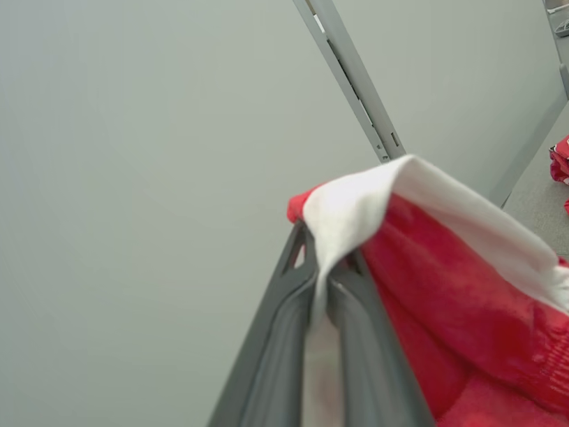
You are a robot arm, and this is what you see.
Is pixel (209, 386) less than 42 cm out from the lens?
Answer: No
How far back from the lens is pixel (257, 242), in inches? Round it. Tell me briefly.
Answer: The z-distance from the camera to pixel (257, 242) is 25 in.
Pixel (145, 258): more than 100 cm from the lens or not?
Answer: No
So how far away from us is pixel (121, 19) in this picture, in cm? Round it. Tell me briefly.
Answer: From the lens, pixel (121, 19) is about 50 cm away.
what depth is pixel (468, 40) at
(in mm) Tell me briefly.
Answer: The distance from the camera to pixel (468, 40) is 895 mm.
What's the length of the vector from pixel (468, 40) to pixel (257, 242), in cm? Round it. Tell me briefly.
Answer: Straight-line distance, pixel (468, 40) to pixel (257, 242): 81 cm.
